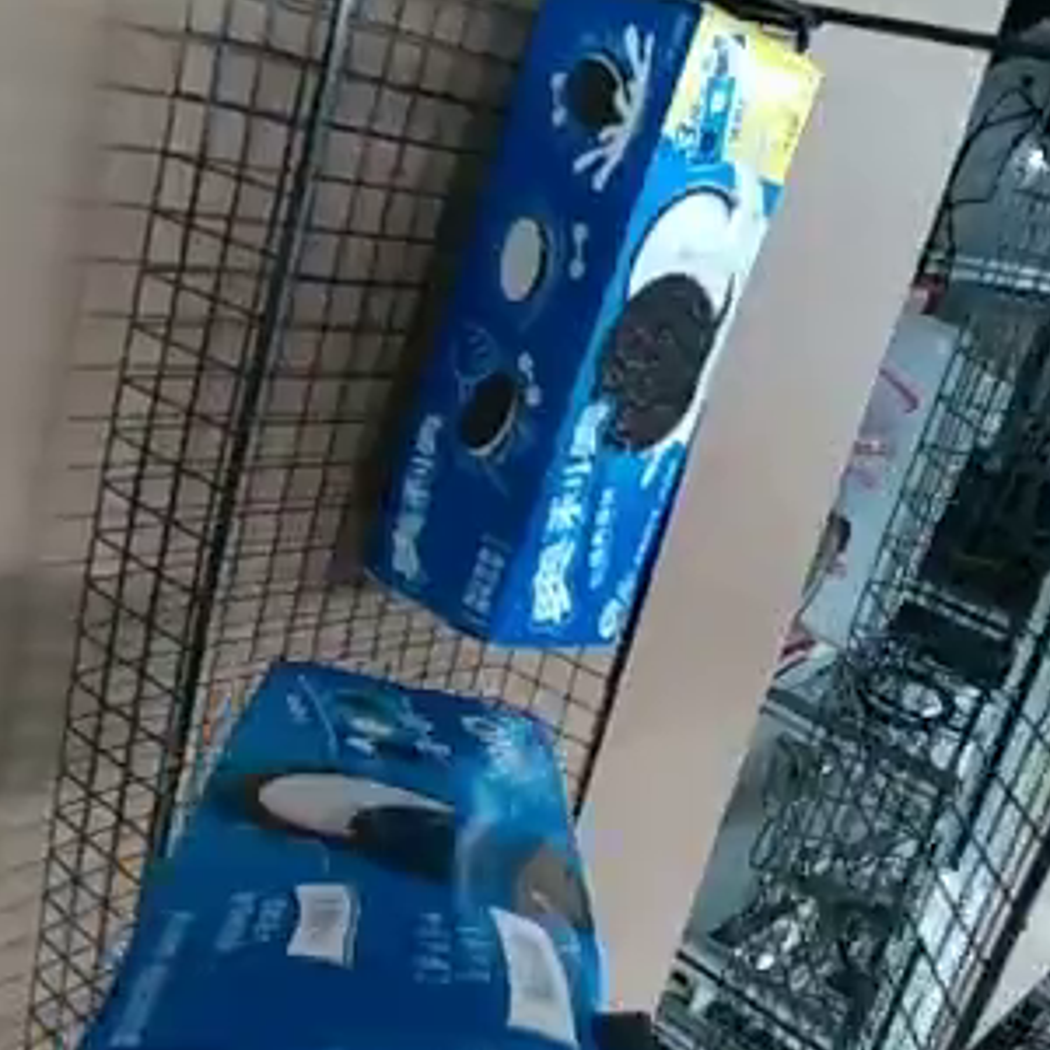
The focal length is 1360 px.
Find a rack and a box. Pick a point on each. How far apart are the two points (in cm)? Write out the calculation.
Rack: at (397, 61), depth ≈ 34.1 cm
Box: at (652, 124), depth ≈ 33.1 cm
Gap across the image ≈ 6.6 cm
Depth gap = 34.1 − 33.1 = 1.0 cm
Total distance = √(gap across the image² + depth gap²) = √(6.6² + 1.0²) = 6.7 cm
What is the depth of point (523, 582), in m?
0.367
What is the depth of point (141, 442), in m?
0.330
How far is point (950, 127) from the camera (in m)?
0.575
